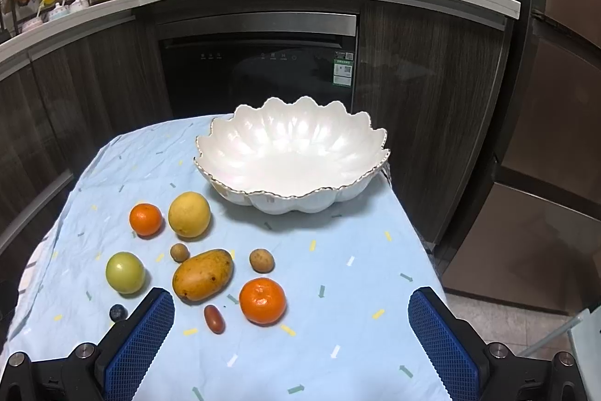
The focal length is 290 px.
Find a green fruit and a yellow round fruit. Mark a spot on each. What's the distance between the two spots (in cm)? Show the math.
Green fruit: pixel (125, 272), depth ≈ 26.7 cm
Yellow round fruit: pixel (190, 214), depth ≈ 32.8 cm
Offset across the image ≈ 8.5 cm
Depth offset = 32.8 - 26.7 = 6.1 cm
Straight-line distance = √(offset across the image² + depth offset²) = √(8.5² + 6.1²) = 10.5 cm
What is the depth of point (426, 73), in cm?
52.2
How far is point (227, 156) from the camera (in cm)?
45.5
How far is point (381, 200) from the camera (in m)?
0.389
